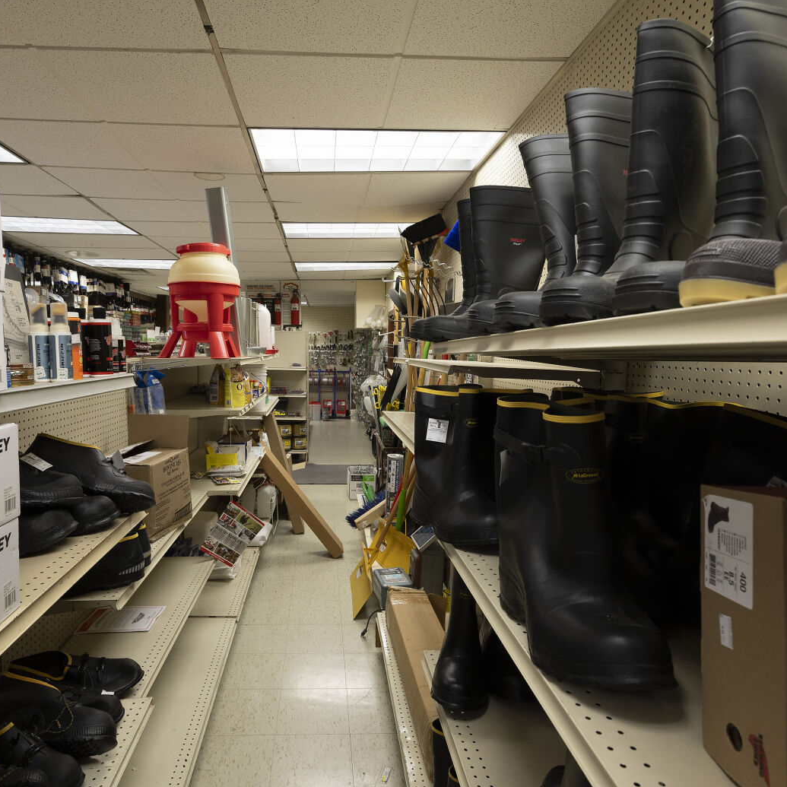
Judging by eye, the brown cardboard box at [750, 642] is 0.74m from the camera.
Relative to the camera, point [558, 223] sits at a depth of 1.31m.
For the tall rubber boot at [762, 131] versus point [780, 317], the deeper object is the tall rubber boot at [762, 131].
